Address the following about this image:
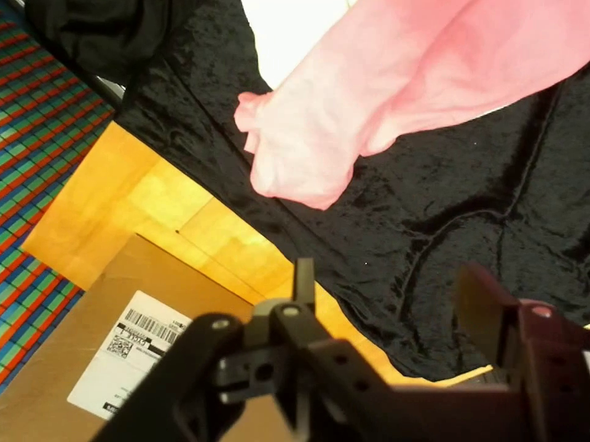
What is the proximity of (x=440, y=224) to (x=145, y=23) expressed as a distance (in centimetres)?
128.3

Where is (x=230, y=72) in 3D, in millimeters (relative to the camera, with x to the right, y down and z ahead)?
(-67, -154, 469)

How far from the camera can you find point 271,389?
92mm

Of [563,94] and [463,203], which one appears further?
[463,203]

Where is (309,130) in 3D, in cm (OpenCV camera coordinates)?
(1.4, -9.0, 44.8)

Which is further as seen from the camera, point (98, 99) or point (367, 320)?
point (98, 99)

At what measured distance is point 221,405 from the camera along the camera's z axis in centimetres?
11.5

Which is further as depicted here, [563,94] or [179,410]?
[563,94]

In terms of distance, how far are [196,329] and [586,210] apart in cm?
50.2

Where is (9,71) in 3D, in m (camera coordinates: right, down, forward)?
(-0.787, -0.413, 1.265)

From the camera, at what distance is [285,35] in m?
0.41

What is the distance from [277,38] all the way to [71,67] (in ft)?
4.37

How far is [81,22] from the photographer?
1454mm

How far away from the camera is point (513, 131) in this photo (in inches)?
17.63

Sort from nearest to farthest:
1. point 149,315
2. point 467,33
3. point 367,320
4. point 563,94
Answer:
1. point 467,33
2. point 563,94
3. point 149,315
4. point 367,320

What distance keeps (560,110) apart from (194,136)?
38.1 centimetres

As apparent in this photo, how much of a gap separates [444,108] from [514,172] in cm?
11.9

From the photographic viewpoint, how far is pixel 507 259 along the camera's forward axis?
542mm

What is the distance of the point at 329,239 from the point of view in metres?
0.57

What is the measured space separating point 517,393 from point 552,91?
0.41m

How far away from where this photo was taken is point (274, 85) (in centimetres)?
44.4

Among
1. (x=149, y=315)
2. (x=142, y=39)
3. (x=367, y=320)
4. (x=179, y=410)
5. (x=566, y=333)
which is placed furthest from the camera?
(x=142, y=39)

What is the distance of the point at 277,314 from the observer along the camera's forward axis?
0.12m
